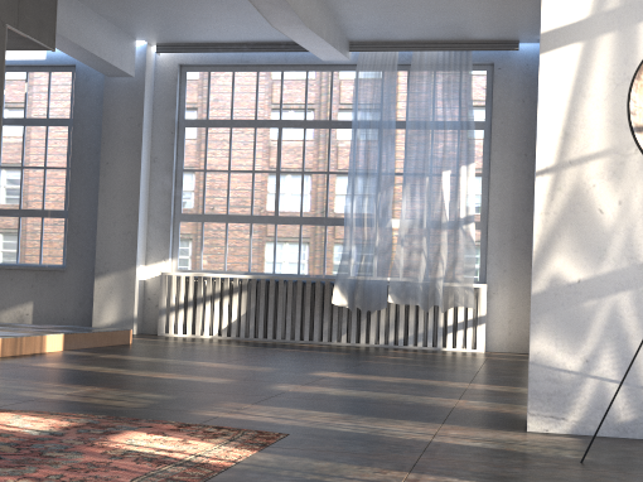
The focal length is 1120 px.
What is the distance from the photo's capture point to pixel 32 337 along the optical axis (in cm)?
996

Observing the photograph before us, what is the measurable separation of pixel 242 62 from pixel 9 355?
271 inches

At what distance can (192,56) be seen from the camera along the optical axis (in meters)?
15.4

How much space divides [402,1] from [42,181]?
6.02m

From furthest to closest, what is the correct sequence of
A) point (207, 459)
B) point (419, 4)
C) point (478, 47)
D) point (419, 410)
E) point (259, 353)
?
1. point (478, 47)
2. point (419, 4)
3. point (259, 353)
4. point (419, 410)
5. point (207, 459)

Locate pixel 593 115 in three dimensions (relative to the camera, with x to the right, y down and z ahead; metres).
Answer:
(1.36, -0.63, 5.66)

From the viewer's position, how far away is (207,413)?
5.78 metres

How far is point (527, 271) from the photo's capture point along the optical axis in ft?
47.4

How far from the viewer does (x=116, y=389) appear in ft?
22.6

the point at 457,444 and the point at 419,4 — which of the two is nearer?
the point at 457,444

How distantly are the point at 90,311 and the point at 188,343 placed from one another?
2.94 meters

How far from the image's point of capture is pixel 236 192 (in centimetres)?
1517

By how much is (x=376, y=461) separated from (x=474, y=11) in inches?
371

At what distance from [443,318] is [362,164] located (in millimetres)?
2295

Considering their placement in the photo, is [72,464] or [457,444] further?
[457,444]

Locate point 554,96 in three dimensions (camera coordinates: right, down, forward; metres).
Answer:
(1.17, -0.73, 5.71)

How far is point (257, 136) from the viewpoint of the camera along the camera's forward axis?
15.2m

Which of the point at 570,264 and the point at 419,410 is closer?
the point at 570,264

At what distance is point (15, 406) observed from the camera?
223 inches

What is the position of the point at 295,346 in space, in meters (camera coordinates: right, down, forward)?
(-0.32, 1.29, 13.61)

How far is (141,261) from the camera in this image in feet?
49.9

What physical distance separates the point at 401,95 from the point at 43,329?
5.97 m

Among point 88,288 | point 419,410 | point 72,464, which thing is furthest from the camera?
point 88,288
